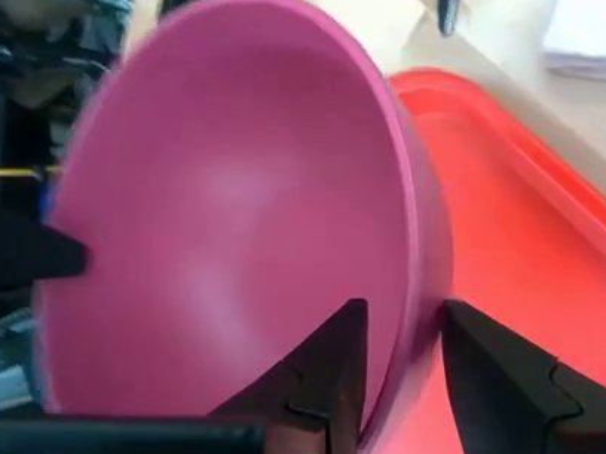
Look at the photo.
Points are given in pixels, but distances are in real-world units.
What's the spatial distance between the spot at (293, 126) and the spot at (150, 252)? Tell me briefly.
Looks like 7.4 cm.
More than 30 cm between the camera and the spot at (186, 395)? Reply YES or NO.
NO.
Could you tell me how far apart the spot at (427, 70) and the spot at (450, 160) really are? Tell me briefly.
5.0 cm or so.
Which is the more faraway one, the spot at (293, 126) or the spot at (180, 232)? Tell me briefly.
The spot at (180, 232), by depth.
Please tell me the depth of the spot at (427, 70) as seen from the camera. Tell me briefly.
Around 24.0 cm.
Pick the nearer of the spot at (268, 327) and the spot at (450, 160). Answer in a sentence.
It looks like the spot at (268, 327) is nearer.
Quick one: depth of the spot at (150, 252)? Tell me briefly.
19.0 cm.
